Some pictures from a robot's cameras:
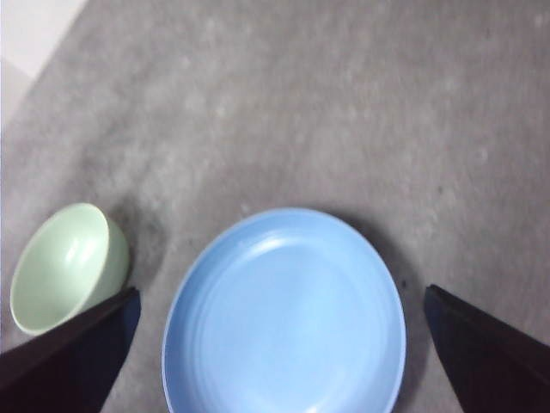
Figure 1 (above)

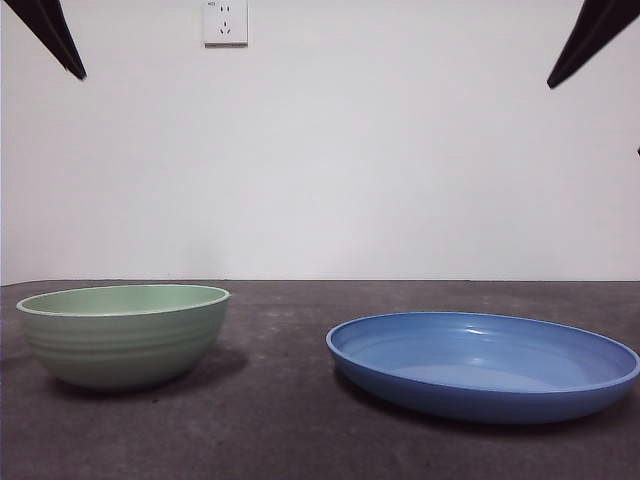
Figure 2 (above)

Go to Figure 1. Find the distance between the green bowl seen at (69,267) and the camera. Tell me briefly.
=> Close to 18.4 inches.
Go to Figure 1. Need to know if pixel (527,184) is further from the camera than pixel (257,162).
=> nope
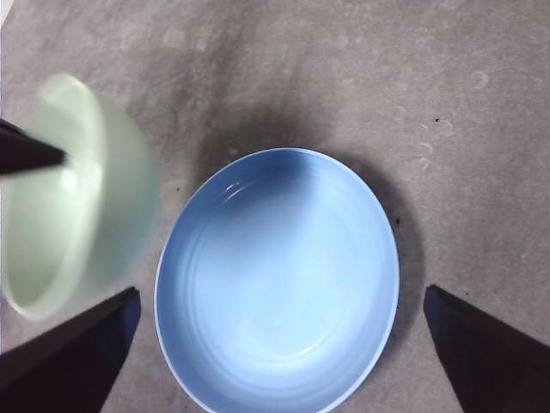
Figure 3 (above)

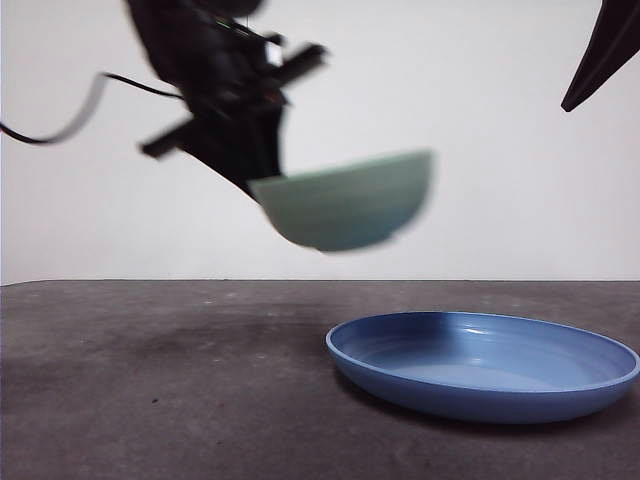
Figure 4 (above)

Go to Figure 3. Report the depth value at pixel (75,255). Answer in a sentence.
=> The depth is 7.9 inches.
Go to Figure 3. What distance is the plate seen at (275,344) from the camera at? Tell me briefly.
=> Depth: 11.4 inches.
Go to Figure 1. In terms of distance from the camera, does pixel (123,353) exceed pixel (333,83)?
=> nope
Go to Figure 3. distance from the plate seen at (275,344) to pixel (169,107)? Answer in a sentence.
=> It's about 11.1 inches.
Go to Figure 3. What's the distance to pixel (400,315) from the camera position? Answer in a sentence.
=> It's roughly 10.3 inches from the lens.
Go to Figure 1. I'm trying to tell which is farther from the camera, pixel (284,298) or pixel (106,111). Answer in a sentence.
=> The more distant is pixel (106,111).
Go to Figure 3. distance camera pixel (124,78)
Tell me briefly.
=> Depth: 19.2 inches.
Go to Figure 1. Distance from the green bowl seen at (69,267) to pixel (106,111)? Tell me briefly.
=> 9.9 inches or so.
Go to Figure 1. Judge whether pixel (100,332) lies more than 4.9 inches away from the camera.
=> nope
